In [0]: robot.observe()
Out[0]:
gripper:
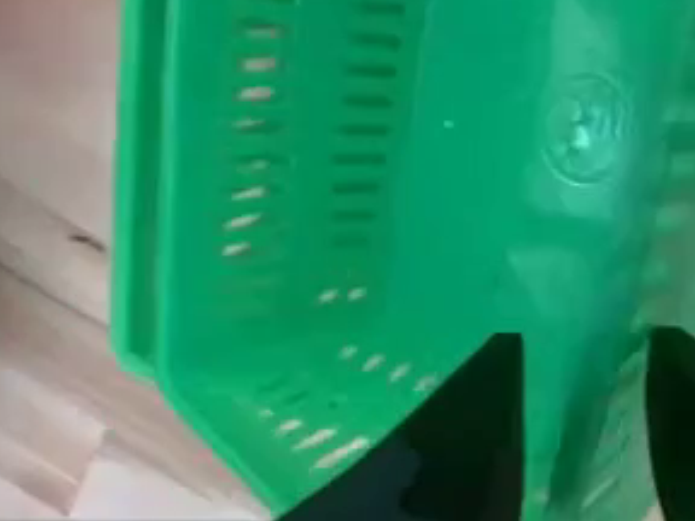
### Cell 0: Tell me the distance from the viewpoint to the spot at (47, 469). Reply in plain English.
Approximately 29.8 cm.

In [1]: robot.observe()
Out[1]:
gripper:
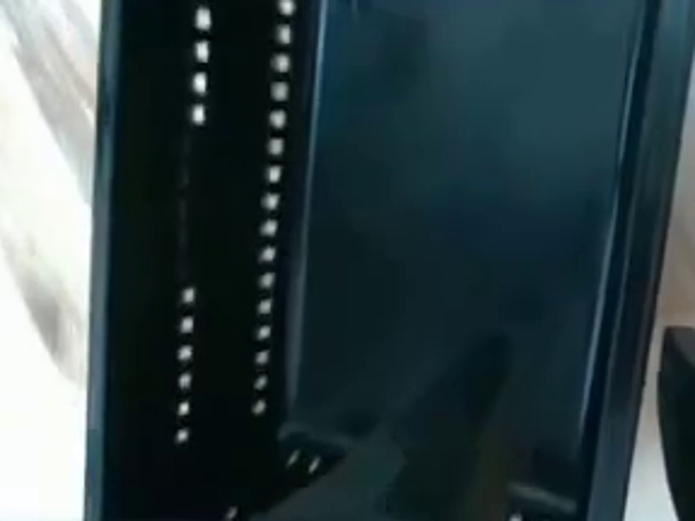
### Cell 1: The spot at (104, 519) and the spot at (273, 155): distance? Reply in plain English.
My estimate is 8.7 cm.

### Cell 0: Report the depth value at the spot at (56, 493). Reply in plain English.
30.0 cm, roughly.

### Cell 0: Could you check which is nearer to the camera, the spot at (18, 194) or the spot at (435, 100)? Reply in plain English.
I'd say the spot at (435, 100).

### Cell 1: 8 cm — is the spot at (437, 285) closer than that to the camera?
No

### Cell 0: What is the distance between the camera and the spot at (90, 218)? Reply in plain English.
Roughly 25.9 cm.

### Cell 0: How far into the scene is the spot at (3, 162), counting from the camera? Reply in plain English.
It's 26.3 cm away.

